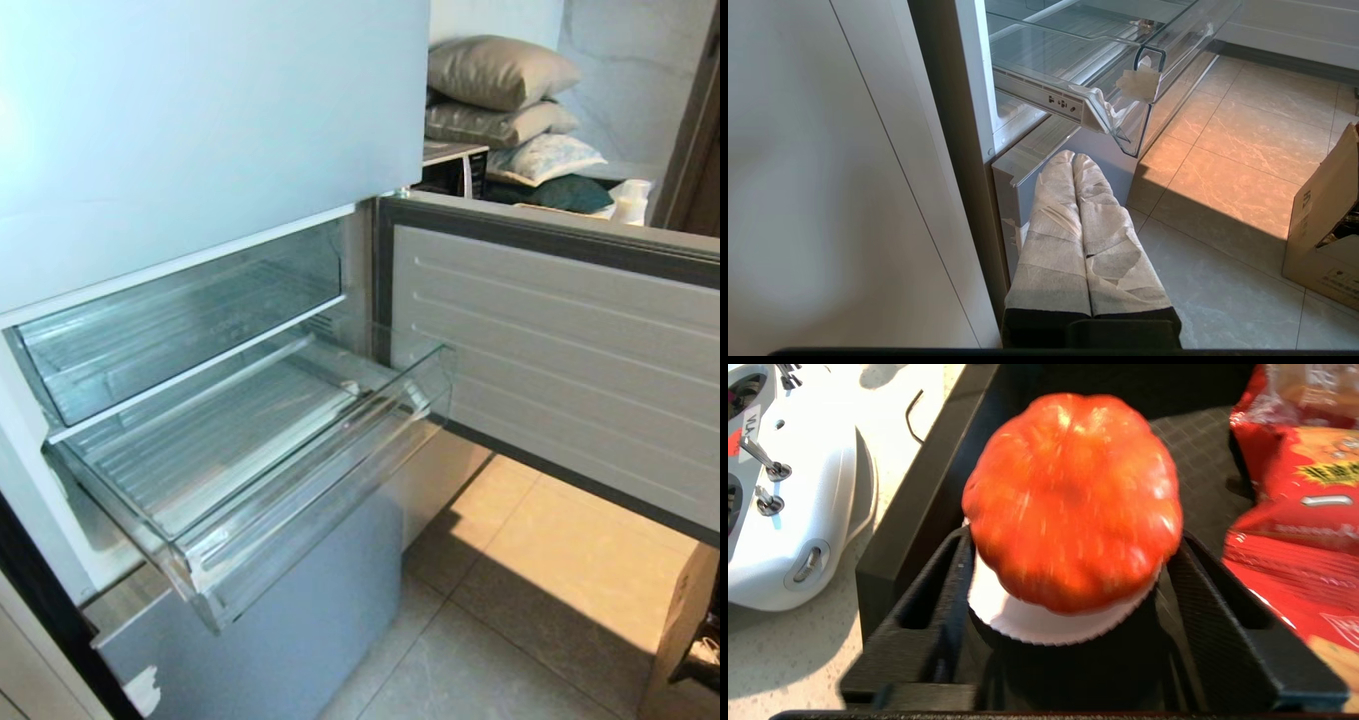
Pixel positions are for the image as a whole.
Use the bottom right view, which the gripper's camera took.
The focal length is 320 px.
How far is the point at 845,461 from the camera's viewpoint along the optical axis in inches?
7.59

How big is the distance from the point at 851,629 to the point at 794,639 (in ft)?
0.110

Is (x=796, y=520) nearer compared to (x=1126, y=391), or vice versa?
(x=796, y=520)

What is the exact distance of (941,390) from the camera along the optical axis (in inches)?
10.78

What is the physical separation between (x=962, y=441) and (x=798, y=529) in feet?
0.329

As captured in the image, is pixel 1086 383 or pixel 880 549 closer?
pixel 880 549

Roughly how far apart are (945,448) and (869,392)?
0.501 ft

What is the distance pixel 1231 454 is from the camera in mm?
194

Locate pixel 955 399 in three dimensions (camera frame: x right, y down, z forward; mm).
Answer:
(-60, -95, 214)

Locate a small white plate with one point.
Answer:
(1023, 626)

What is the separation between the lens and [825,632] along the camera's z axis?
0.603ft

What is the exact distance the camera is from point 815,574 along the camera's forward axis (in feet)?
0.576

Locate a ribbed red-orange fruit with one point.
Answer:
[1073, 498]

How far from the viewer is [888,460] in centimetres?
24.6

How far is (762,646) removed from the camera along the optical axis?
0.606 ft

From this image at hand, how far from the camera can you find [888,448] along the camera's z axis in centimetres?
25.2

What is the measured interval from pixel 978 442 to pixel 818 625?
148 millimetres

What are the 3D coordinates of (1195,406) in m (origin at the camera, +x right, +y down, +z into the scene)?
(0.104, -0.092, 0.217)

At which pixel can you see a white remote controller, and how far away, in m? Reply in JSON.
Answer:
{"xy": [787, 512], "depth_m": 0.163}

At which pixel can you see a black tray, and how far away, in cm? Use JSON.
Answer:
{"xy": [925, 488], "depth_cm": 18.2}
